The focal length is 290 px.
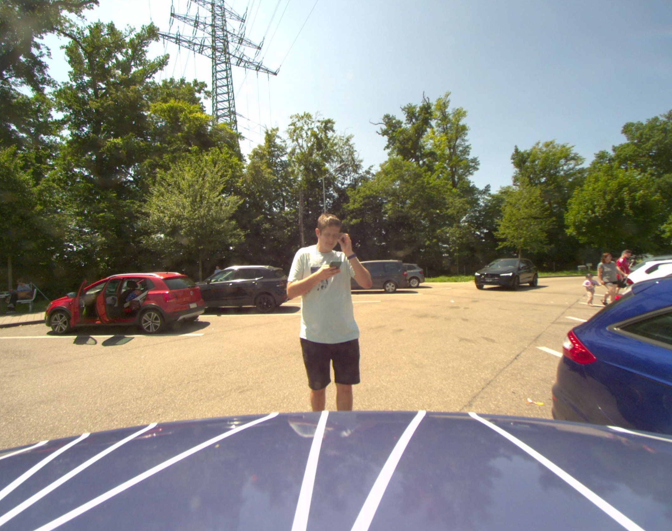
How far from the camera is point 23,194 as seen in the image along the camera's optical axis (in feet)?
38.7

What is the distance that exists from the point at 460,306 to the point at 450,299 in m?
2.03

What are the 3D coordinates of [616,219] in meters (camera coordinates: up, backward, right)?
(3.82, -24.71, 23.18)

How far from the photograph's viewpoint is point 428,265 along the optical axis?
32.5 metres

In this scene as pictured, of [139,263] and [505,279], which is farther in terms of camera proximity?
[139,263]

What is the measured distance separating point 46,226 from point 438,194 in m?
29.7

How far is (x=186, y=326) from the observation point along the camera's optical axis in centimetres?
805

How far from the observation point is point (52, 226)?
1219 cm

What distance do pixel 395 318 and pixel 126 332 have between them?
718 centimetres

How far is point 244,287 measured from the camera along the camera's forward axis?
9399mm

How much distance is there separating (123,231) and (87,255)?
281 cm

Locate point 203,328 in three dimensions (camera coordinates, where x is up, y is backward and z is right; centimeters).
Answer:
(-176, -785, -371)

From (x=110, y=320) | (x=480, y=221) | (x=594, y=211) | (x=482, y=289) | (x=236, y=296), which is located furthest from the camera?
(x=480, y=221)

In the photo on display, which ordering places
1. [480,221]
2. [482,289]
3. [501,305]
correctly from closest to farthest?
1. [501,305]
2. [482,289]
3. [480,221]

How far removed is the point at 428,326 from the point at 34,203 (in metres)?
16.3

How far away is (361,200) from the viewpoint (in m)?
27.1

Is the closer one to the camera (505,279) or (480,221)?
(505,279)

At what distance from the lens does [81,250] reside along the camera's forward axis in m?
19.5

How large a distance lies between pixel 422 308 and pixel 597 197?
25.5 metres

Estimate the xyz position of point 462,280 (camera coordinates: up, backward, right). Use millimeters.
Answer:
(-1140, -22040, 9526)

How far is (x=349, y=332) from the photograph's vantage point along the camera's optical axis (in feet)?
7.39

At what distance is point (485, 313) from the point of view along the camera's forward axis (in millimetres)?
9139
